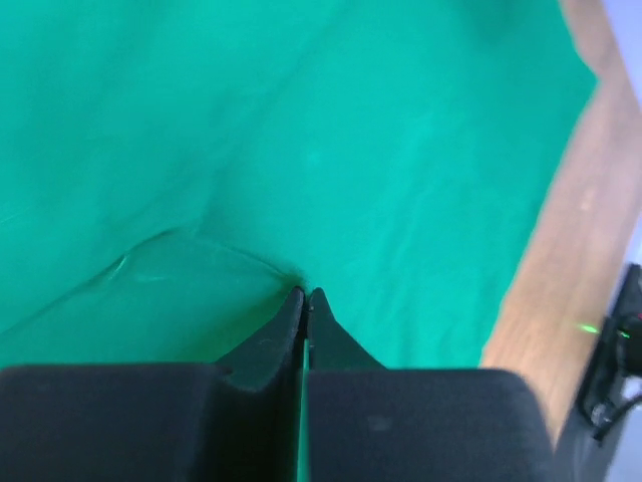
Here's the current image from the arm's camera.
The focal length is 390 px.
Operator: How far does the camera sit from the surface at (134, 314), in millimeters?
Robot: The camera is 178 millimeters from the surface at (134, 314).
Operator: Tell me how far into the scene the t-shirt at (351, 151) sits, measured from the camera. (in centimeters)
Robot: Close to 24.3 centimeters.
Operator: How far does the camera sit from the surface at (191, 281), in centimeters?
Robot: 19.2 centimeters or so.
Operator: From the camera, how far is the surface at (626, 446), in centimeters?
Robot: Roughly 48.6 centimeters from the viewpoint.
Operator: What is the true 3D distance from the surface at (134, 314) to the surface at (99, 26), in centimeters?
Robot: ~12.6 centimeters
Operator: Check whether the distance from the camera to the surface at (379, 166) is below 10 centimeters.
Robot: No
